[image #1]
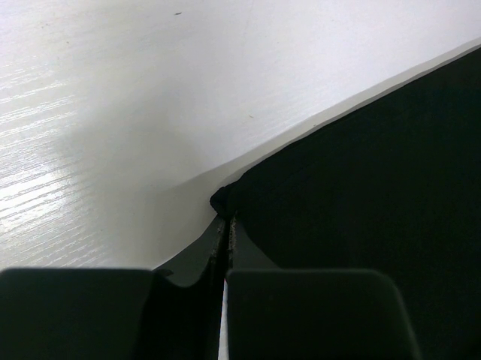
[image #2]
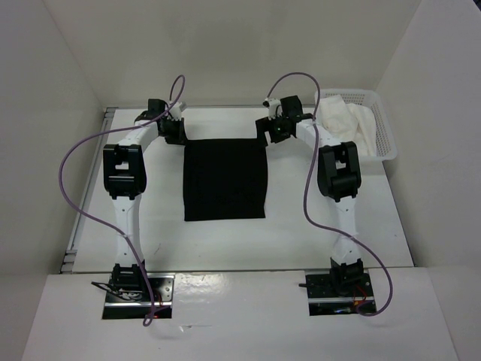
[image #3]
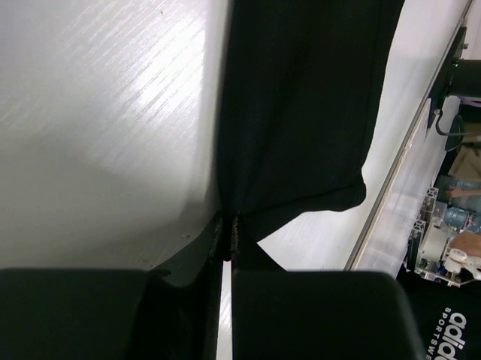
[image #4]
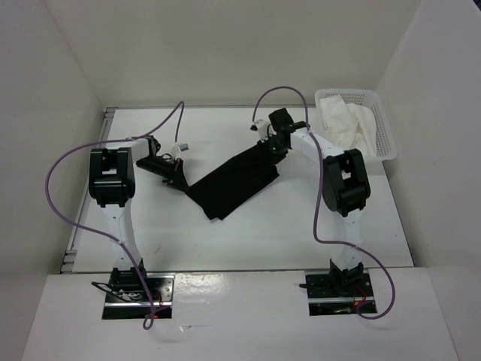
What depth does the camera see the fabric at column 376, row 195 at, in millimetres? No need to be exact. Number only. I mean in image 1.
177

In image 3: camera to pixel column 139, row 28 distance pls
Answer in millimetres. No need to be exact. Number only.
93

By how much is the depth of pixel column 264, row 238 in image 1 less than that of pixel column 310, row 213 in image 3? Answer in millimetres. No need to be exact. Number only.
88

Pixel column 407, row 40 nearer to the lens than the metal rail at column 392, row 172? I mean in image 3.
yes

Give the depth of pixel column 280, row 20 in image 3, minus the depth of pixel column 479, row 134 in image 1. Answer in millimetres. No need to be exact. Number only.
-61

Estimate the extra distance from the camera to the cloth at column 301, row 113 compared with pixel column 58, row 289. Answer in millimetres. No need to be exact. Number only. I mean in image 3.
149

